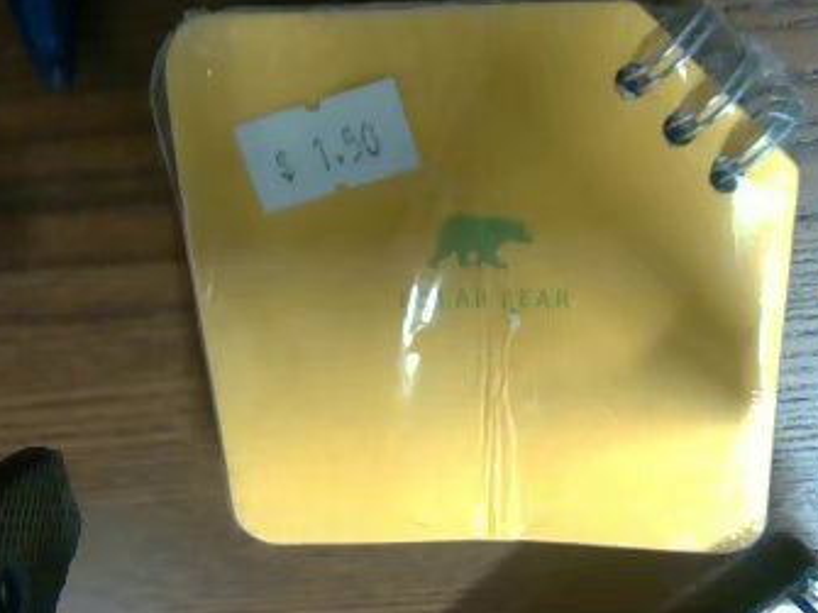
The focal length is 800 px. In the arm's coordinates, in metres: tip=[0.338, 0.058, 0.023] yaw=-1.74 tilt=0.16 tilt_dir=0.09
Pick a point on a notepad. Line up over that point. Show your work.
Notepad: at (492, 282)
Where the gripper would land: (459, 408)
Error right in the image: about 0.005 m
Error up in the image: about 0.019 m
Image right, in the arm's axes = (cos(yaw), sin(yaw)) = (cos(-1.74), sin(-1.74)) = (-0.168, -0.986)
Image up, in the arm's axes = (-sin(yaw), cos(yaw)) = (0.986, -0.168)
Move = error right * image right + error up * image up = 0.005 * (-0.168, -0.986) + 0.019 * (0.986, -0.168) = (0.018, -0.008) m
Target = tip + move = (0.338, 0.058) + (0.018, -0.008) = (0.356, 0.050) m
Length of the move = sqrt(0.018^2 + (-0.008)^2) = 0.01970 m
Lined up to begin with (within 0.02 m)? 0.01970 < 0.02, so yes
